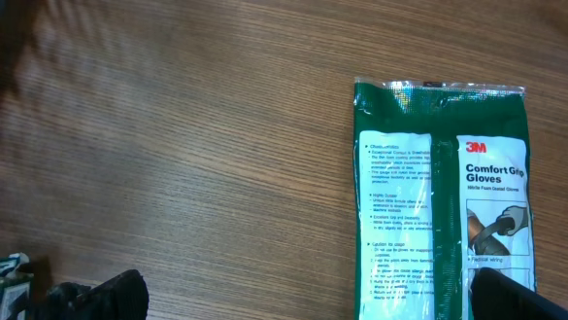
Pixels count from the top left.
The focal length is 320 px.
In the pointing direction, the distance still to close between the jaws and the package at (x=441, y=131) is 16 cm.
The left-right offset of the package at (x=441, y=131) with respect to the end effector is 10 cm to the right.
